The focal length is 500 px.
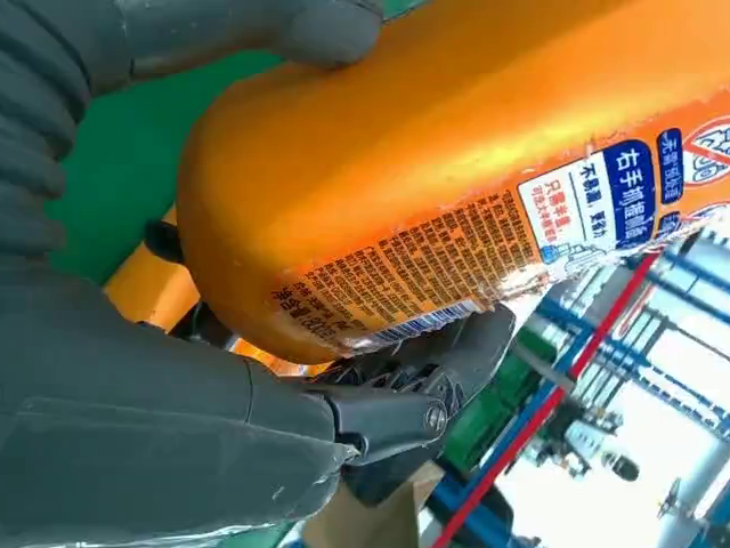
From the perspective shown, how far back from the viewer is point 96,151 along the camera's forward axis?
0.26 metres

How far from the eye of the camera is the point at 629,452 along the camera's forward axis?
12.264 feet

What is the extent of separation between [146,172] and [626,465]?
4351mm

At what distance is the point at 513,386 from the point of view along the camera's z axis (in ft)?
8.19

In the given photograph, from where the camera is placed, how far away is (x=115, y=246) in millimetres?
302

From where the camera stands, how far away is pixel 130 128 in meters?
0.27

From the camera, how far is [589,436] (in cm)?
378.2

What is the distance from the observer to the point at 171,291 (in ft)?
1.02

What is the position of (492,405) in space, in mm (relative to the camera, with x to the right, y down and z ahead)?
(653, 674, 2480)

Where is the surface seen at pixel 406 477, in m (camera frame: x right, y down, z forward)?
(0.066, 0.317, 0.760)

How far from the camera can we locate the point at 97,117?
255 mm

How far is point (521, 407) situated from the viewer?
2.51 meters

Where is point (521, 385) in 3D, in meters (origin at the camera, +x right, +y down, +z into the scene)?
(0.812, 0.574, 2.491)

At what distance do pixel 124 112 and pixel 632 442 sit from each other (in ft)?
14.38

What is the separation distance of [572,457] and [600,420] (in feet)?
1.21
